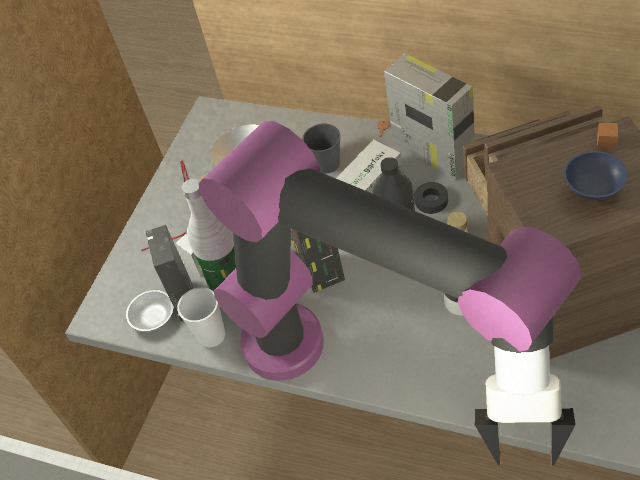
**Question:** Is it the bottle at x=208, y=238 or the cup at x=324, y=146 that's farther from the camera?
1) the bottle 2) the cup
**Answer:** 2) the cup

**Question:** pixel x=190, y=92 vs pixel x=577, y=228, which is further away
1) pixel x=190, y=92 2) pixel x=577, y=228
**Answer:** 1) pixel x=190, y=92

**Question:** Please tell me whether pixel x=180, y=161 or pixel x=584, y=326 is farther from the camera.
1) pixel x=584, y=326 2) pixel x=180, y=161
**Answer:** 2) pixel x=180, y=161

**Question:** Relative to the camera, is pixel x=414, y=41 farther off than the box at x=168, y=264?
1) No 2) Yes
**Answer:** 2) Yes

**Question:** Measured from the camera, is pixel x=322, y=140 farther than the cube at x=607, y=135?
1) No 2) Yes
**Answer:** 2) Yes

**Question:** How far is pixel x=458, y=459 from me, looking through this camera?
1) 7.4 ft 2) 15.9 ft
**Answer:** 1) 7.4 ft

